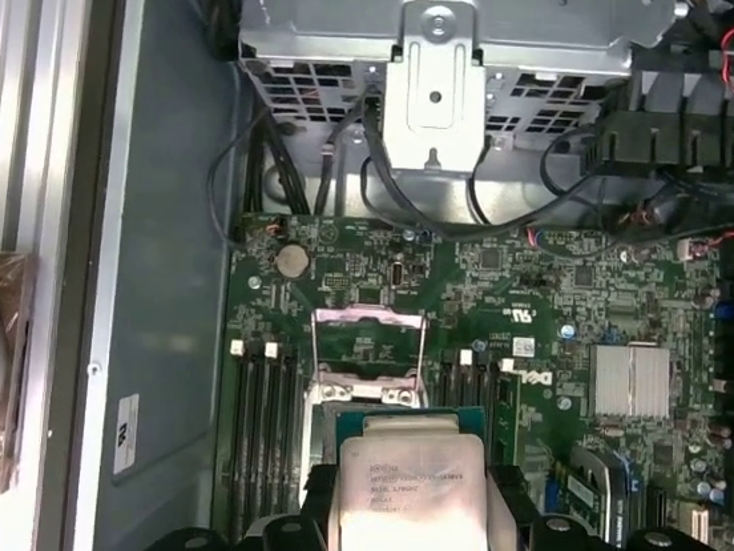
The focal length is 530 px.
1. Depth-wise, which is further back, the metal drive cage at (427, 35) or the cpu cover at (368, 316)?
The cpu cover.
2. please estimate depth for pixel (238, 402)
32.4 cm.
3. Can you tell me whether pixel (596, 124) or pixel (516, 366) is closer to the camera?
Pixel (596, 124).
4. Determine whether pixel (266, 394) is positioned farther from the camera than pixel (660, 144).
Yes.
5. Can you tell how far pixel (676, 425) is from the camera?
31.0 cm.
